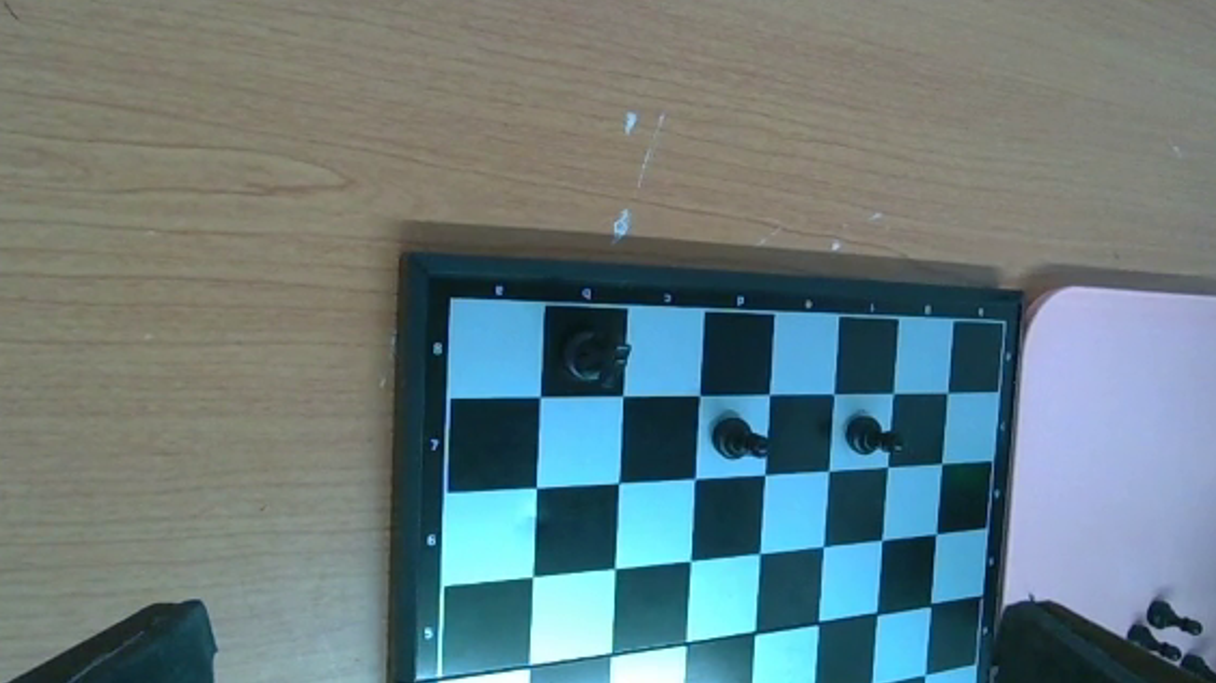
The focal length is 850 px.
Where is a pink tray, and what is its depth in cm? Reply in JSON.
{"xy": [1150, 434], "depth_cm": 44.9}
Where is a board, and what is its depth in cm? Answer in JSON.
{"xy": [645, 625], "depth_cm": 31.4}
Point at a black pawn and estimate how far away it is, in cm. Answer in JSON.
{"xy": [731, 438], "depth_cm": 31.5}
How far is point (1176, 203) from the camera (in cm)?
44.7
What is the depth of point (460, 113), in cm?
28.7
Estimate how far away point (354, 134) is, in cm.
27.3
